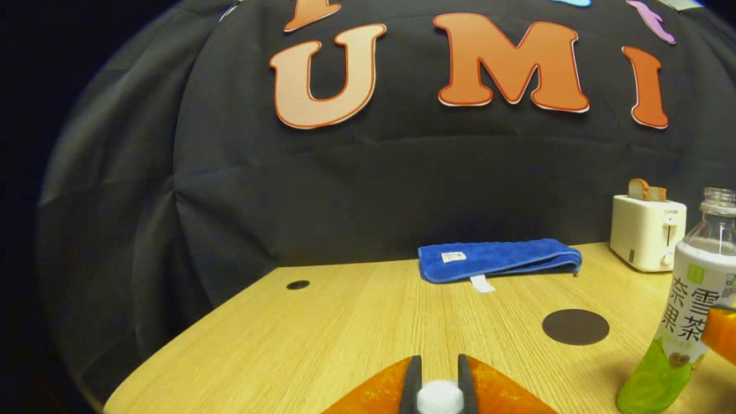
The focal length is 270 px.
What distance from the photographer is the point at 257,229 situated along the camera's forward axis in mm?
756

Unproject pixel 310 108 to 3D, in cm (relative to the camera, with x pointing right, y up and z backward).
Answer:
(-16.5, 29.6, -66.6)

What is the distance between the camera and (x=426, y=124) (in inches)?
23.44

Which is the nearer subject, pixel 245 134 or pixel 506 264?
pixel 506 264

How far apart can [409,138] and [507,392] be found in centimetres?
60.7

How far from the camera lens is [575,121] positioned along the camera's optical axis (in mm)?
468

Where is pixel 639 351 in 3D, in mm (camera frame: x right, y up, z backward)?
(308, -184, -143)

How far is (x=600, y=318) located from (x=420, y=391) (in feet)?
1.16

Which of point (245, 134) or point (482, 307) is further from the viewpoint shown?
point (245, 134)

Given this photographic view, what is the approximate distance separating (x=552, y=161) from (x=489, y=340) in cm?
48.8

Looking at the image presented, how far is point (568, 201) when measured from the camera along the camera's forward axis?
52.2cm

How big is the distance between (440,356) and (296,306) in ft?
1.07

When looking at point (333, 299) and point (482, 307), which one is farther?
point (333, 299)

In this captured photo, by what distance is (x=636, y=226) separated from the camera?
328mm

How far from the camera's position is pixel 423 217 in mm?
648

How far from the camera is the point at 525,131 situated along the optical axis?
523 millimetres

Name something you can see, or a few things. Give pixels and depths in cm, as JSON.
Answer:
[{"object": "teacup lid", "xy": [440, 409], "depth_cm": 7.2}]

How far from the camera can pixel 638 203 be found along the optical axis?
12.56 inches
